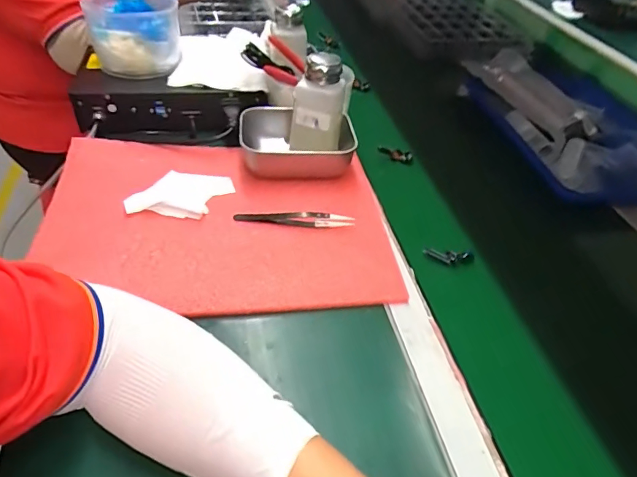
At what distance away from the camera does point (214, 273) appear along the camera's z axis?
0.421m

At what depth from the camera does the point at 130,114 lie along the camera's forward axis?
22.12 inches

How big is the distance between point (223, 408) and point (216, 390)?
0.043ft

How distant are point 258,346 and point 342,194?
22.1cm

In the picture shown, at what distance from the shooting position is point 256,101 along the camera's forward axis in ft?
1.839

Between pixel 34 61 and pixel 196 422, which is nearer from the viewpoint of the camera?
pixel 196 422

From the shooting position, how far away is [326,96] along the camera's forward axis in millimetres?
484

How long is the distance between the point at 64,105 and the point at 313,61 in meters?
0.596

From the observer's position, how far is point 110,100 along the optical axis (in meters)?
0.543

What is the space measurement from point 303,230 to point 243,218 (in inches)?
2.55

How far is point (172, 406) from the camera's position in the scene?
27.8 cm

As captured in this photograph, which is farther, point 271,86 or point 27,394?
point 271,86

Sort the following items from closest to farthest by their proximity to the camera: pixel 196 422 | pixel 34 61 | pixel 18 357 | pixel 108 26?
1. pixel 18 357
2. pixel 196 422
3. pixel 108 26
4. pixel 34 61

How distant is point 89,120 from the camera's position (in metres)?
0.565

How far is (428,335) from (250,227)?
206mm

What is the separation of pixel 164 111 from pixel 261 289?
0.295m

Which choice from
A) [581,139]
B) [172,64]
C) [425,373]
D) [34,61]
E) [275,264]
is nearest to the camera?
[425,373]

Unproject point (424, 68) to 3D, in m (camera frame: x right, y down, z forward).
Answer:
(0.220, -0.350, 0.928)

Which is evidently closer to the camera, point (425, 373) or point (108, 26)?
point (425, 373)

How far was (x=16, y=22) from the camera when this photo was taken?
2.368ft

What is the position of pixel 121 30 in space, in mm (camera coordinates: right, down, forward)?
(-237, -250, 541)

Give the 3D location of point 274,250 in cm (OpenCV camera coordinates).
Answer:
(-4.4, 1.2, 44.4)

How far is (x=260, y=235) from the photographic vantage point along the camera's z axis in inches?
18.07
